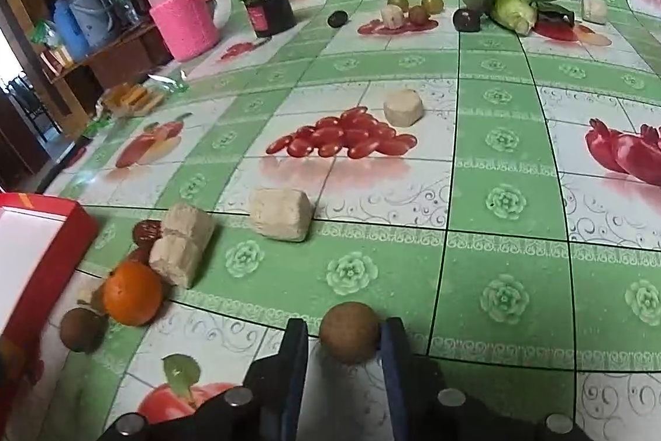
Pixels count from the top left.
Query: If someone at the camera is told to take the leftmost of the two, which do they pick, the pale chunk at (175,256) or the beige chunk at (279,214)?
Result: the pale chunk
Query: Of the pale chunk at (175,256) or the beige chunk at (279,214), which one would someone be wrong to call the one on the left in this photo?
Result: the beige chunk
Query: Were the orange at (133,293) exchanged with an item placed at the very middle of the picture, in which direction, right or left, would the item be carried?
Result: left
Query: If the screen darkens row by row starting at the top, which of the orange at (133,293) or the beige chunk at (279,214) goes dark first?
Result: the beige chunk
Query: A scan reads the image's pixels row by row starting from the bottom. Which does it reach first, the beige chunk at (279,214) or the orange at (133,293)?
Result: the orange
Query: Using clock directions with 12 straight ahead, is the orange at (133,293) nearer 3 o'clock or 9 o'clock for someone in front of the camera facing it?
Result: 3 o'clock
